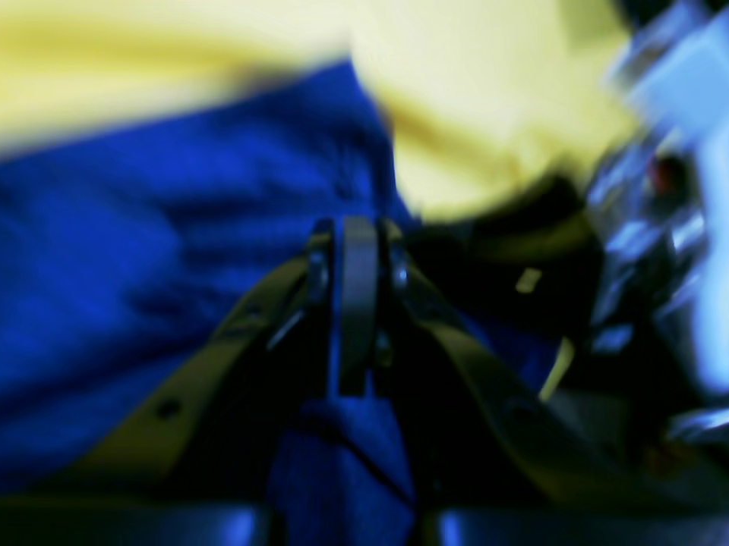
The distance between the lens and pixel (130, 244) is 15.0 centimetres.
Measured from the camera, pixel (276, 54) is 20.7 centimetres away.
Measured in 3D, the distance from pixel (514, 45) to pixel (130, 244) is 32.1 centimetres.
